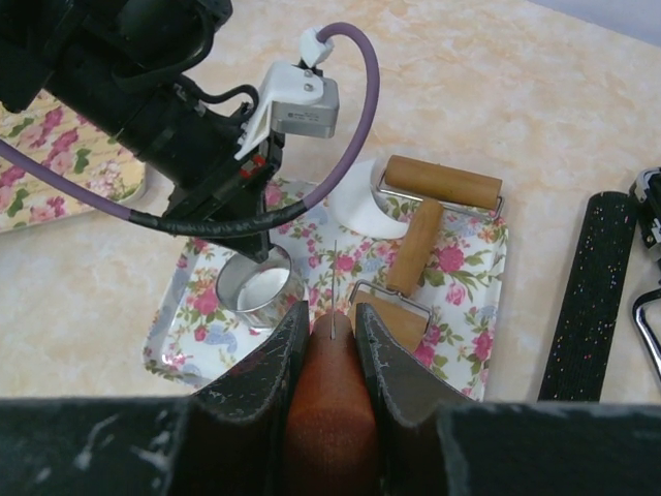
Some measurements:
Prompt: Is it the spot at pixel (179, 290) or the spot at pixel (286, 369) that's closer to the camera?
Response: the spot at pixel (286, 369)

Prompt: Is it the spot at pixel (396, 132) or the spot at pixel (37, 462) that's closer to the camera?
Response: the spot at pixel (37, 462)

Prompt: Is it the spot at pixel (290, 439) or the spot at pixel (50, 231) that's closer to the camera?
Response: the spot at pixel (290, 439)

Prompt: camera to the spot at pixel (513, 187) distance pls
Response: 16.4 inches

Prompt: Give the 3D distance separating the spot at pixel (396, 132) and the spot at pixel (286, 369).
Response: 16.3 inches

